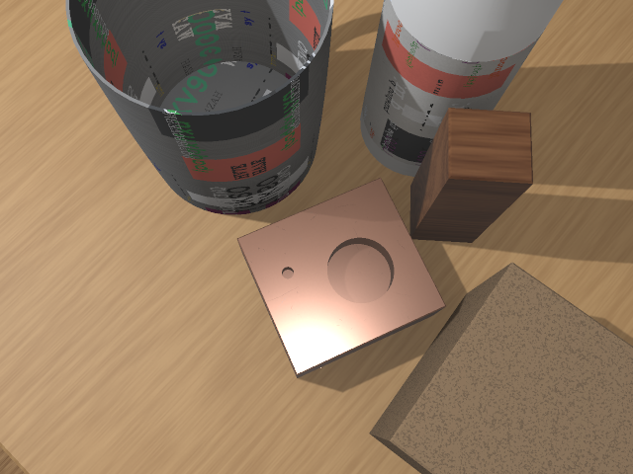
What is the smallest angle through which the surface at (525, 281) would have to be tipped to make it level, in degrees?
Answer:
Approximately 0°.
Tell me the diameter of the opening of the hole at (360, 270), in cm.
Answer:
Approximately 3.0 centimeters.
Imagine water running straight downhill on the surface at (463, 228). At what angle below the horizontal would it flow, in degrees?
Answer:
Approximately 90°.
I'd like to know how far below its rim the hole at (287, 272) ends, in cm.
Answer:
Approximately 0.6 centimeters.
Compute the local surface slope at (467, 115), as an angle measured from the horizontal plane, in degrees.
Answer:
Approximately 2°.
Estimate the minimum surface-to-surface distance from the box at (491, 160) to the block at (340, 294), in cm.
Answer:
Approximately 0.7 centimeters.
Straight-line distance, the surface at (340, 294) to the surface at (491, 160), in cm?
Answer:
Approximately 9.5 centimeters.
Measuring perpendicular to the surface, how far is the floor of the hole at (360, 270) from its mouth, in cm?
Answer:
Approximately 1.2 centimeters.
